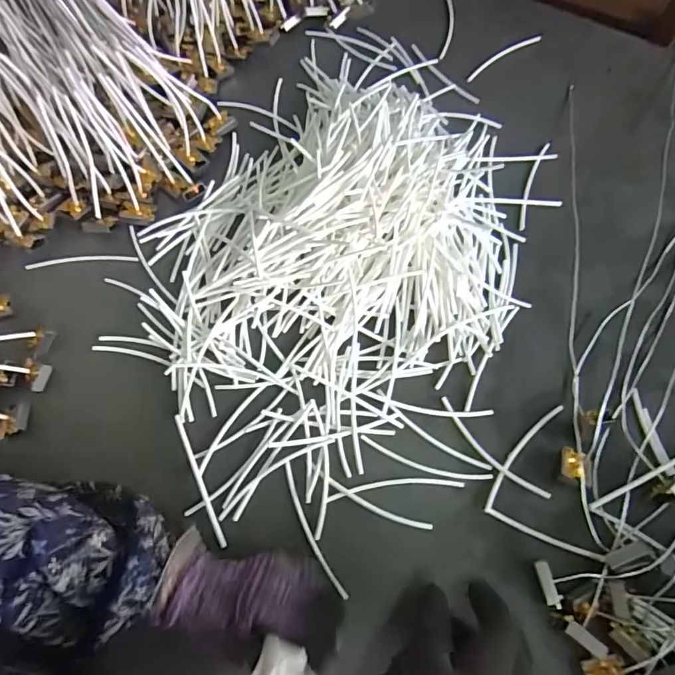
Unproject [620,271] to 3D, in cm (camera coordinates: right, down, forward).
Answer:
(30.3, -7.1, 50.2)

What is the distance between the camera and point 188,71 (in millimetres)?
604

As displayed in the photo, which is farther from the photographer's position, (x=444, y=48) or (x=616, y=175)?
(x=444, y=48)

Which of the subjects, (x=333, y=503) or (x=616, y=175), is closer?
(x=333, y=503)

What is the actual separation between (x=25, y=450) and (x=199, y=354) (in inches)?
7.60

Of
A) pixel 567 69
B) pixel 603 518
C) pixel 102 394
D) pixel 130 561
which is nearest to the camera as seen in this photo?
pixel 130 561

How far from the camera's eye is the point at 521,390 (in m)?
0.465

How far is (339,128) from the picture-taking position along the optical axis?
1.757 feet

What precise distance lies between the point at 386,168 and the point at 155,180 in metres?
0.266

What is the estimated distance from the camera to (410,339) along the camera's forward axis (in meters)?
0.471

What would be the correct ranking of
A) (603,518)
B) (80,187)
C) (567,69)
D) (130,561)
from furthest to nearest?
(567,69)
(80,187)
(603,518)
(130,561)

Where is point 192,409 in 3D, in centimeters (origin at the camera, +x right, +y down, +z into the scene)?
(-14.3, 7.1, 46.2)

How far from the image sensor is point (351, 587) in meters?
0.415

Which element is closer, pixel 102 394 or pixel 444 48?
pixel 102 394

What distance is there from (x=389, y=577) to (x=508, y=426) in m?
0.178

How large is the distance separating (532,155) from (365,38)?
11.23 inches

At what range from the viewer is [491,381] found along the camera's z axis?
466mm

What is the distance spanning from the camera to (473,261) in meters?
0.503

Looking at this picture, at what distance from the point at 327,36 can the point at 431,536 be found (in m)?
0.642

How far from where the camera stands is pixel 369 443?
1.471ft

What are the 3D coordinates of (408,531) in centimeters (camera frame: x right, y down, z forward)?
(6.4, 17.6, 42.4)

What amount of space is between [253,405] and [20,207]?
0.347 meters

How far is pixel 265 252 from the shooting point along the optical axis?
0.483 meters
